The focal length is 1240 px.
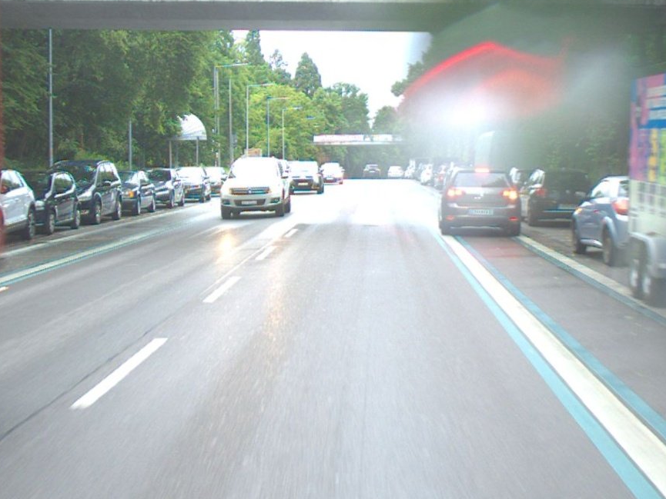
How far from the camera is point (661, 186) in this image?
14.3 m

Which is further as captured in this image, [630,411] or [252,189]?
[252,189]

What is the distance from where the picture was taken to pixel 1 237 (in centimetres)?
819

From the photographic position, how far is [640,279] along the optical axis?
14.6 m

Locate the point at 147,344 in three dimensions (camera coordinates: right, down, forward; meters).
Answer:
(-1.57, 0.77, 10.71)

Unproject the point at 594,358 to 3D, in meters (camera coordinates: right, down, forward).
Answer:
(2.09, 0.83, 9.95)

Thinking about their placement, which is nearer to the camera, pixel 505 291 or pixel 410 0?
pixel 505 291

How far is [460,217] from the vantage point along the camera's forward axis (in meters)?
26.4

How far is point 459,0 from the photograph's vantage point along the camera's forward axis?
28.5m

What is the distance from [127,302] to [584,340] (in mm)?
5364

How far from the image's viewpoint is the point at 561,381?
8819 mm

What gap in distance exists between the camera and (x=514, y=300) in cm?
1411

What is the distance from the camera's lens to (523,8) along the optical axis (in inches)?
1132

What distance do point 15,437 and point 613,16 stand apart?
960 inches

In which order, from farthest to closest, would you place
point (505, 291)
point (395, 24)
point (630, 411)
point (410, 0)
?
point (395, 24)
point (410, 0)
point (505, 291)
point (630, 411)

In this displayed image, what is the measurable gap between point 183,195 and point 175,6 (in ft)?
68.3

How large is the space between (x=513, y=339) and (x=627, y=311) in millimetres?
2649

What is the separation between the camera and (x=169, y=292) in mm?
15053

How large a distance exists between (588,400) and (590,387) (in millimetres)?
579

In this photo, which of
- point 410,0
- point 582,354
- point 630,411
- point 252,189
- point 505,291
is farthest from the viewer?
point 252,189

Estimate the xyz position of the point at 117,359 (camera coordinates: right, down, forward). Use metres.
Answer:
(-1.68, 0.81, 9.87)

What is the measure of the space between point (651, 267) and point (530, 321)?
2.36 metres
